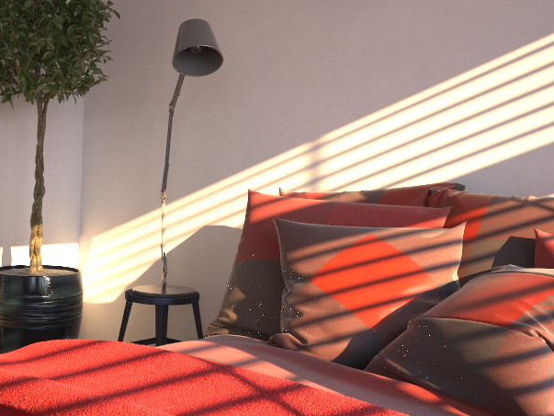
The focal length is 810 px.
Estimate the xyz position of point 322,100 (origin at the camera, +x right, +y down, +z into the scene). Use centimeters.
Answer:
(19, -45, 344)

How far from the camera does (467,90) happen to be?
3.07 m

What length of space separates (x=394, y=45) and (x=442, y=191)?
69 centimetres

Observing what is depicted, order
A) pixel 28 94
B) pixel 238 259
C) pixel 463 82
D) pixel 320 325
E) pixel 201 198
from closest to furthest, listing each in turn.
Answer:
1. pixel 320 325
2. pixel 238 259
3. pixel 463 82
4. pixel 28 94
5. pixel 201 198

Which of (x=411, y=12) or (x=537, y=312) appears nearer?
(x=537, y=312)

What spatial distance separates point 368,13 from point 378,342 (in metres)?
1.54

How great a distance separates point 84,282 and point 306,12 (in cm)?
191

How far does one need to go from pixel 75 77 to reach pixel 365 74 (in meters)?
1.30

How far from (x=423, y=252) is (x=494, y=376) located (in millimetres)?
716

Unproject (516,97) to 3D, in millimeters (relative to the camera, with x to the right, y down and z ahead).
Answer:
(854, -396, 2961)

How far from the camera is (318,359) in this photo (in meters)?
2.19

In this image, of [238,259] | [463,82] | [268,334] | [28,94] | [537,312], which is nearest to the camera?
[537,312]

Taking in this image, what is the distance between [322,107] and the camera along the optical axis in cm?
345

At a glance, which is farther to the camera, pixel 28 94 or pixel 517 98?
pixel 28 94

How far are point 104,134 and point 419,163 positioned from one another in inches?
71.6

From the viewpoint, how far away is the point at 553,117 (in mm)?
2888

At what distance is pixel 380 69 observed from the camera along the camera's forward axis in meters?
3.28

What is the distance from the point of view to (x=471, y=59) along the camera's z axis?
10.0ft

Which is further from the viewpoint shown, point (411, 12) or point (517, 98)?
point (411, 12)

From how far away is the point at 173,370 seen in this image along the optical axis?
1.70 metres

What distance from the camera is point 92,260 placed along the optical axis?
170 inches

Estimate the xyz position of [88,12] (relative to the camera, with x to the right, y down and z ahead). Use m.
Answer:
(-0.82, -0.85, 3.47)

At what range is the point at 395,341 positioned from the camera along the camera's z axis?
2165 mm
